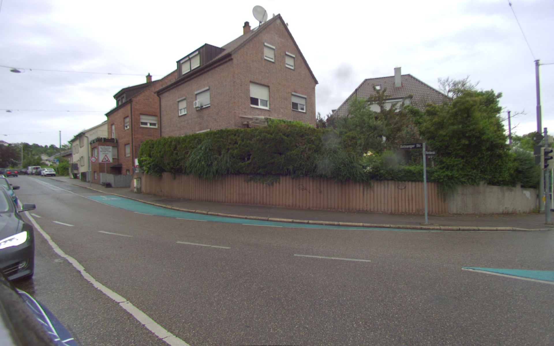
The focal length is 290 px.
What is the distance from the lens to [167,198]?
62.1ft

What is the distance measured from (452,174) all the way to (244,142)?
10.3m

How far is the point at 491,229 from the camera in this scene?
9.94 m

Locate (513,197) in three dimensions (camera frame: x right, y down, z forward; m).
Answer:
(12.99, 1.34, 15.52)

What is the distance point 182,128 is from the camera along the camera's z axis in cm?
2266

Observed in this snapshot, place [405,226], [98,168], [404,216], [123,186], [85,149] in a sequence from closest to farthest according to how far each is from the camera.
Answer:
1. [405,226]
2. [404,216]
3. [123,186]
4. [98,168]
5. [85,149]

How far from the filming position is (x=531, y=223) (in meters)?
11.7

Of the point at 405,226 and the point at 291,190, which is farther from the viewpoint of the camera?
the point at 291,190

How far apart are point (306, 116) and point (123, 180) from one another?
1898cm

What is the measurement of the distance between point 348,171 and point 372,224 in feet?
13.0

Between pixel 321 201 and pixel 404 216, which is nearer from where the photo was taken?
pixel 404 216

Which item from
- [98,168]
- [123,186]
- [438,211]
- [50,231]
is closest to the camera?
[50,231]

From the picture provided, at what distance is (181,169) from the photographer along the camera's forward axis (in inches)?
687

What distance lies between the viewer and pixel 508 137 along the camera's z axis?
1391cm

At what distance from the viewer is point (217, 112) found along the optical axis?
19245 millimetres

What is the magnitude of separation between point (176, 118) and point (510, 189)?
74.0 ft

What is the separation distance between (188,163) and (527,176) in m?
18.7

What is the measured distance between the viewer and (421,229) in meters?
9.96

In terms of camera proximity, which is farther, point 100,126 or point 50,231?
point 100,126

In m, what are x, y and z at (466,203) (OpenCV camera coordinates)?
(9.75, 1.55, 14.49)

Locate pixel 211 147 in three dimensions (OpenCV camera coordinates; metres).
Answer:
(-3.30, -1.27, 15.55)

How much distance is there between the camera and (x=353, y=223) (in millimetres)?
10351

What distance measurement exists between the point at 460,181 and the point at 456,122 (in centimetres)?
286
